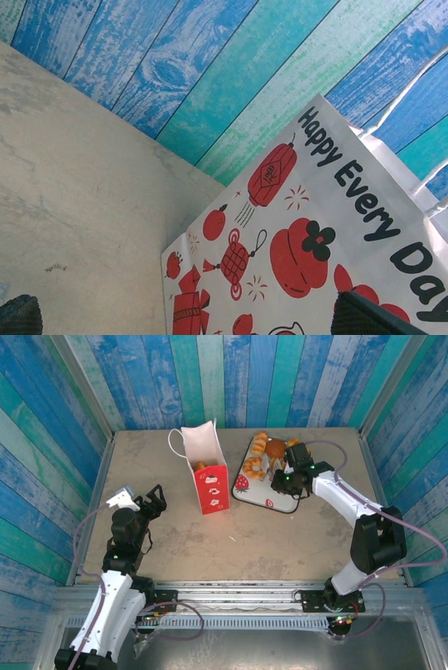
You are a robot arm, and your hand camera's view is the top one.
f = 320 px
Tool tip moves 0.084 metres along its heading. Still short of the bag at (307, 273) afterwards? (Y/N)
Y.
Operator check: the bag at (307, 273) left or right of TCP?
Right.
